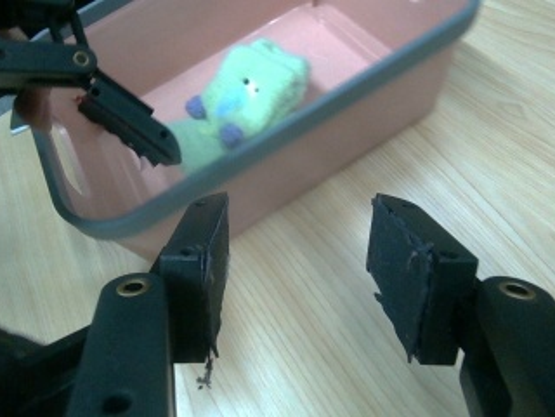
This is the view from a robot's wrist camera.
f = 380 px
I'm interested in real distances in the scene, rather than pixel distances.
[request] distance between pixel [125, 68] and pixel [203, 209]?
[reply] 27.3 cm
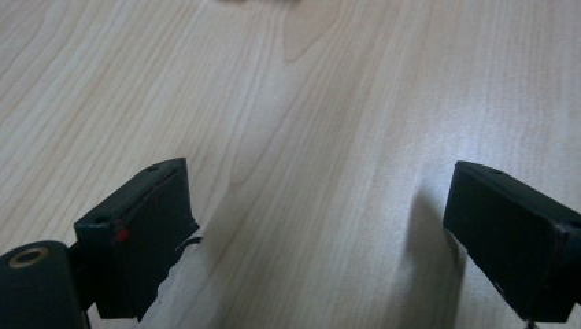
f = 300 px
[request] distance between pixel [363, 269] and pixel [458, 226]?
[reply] 3.2 cm
